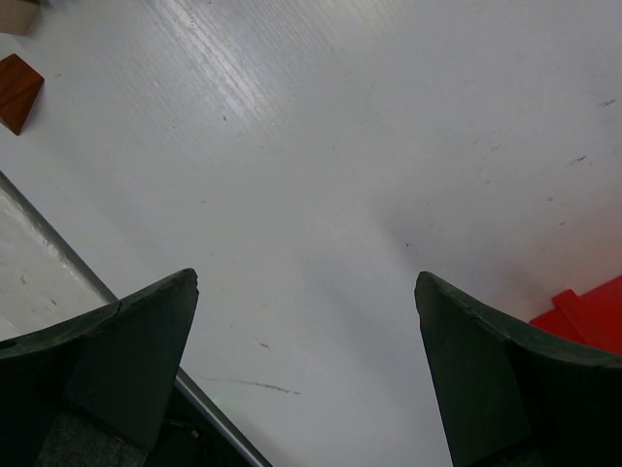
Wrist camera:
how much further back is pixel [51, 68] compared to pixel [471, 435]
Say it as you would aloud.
Twenty centimetres
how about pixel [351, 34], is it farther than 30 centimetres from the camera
No
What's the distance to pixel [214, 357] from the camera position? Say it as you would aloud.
Thirty-six centimetres
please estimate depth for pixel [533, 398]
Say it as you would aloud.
Seven centimetres
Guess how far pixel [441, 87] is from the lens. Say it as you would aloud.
Twenty-five centimetres
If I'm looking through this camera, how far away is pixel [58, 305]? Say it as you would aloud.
Thirty-seven centimetres
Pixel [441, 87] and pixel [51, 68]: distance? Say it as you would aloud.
Twenty-nine centimetres
